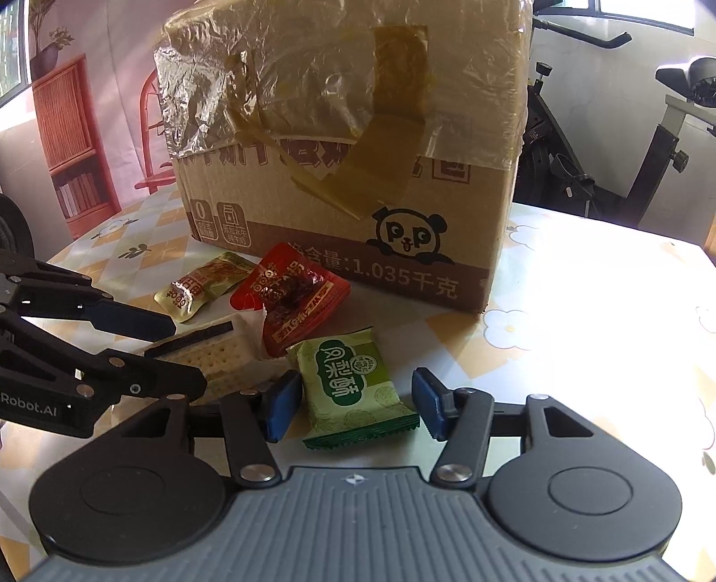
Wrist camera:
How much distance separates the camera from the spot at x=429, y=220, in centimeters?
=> It's 18.5 centimeters away.
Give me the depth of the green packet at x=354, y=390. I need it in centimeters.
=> Roughly 14.9 centimeters.
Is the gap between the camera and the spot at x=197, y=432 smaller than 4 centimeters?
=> No
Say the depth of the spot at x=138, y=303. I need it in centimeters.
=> 24.7 centimeters.
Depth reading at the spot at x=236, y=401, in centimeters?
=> I'd say 8.7 centimeters.
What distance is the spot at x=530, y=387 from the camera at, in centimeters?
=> It's about 16.0 centimeters away.
